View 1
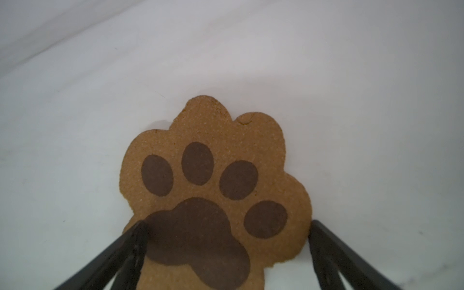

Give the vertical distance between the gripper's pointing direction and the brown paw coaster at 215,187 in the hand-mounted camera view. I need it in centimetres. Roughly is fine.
up 2 cm
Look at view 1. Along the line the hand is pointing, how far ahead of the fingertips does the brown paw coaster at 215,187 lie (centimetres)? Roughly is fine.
1 cm
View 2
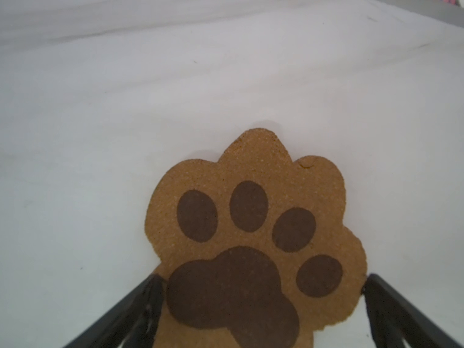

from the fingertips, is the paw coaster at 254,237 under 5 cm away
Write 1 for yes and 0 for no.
1
